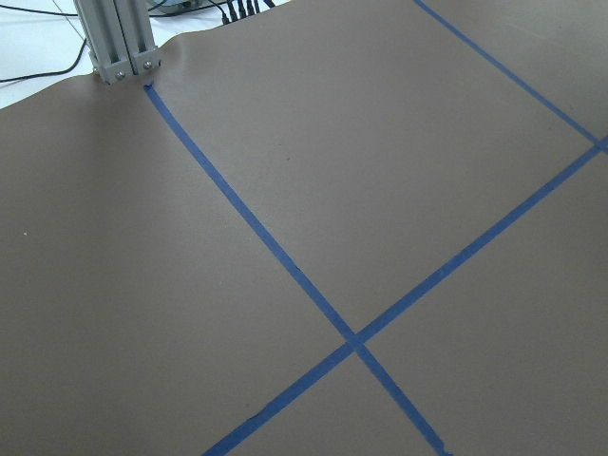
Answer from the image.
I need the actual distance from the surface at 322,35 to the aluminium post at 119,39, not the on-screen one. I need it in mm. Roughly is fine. 246 mm
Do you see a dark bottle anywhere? no
